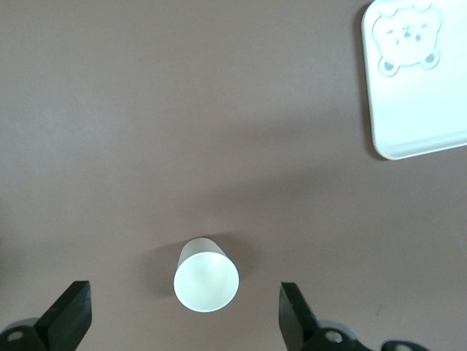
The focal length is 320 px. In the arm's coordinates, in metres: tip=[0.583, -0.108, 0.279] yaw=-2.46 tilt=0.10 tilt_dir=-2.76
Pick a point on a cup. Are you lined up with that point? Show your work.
Cup: at (207, 276)
Spot straight below the gripper: (178, 199)
Offset right in the picture ≈ 0.031 m
Offset up in the picture ≈ -0.079 m
Picture right, in the arm's axes = (cos(yaw), sin(yaw)) = (cos(-2.46), sin(-2.46)) = (-0.777, -0.630)
Picture up, in the arm's axes = (-sin(yaw), cos(yaw)) = (0.630, -0.777)
Move = offset right × picture right + offset up × picture up = 0.031 × (-0.777, -0.630) + (-0.079) × (0.630, -0.777) = (-0.074, 0.042) m
New position = tip + move = (0.583, -0.108) + (-0.074, 0.042) = (0.509, -0.066) m
Distance to move = √((-0.074)² + 0.042²) = 0.085 m
Lined up (within 0.02 m)? 0.085 ≥ 0.02, so no
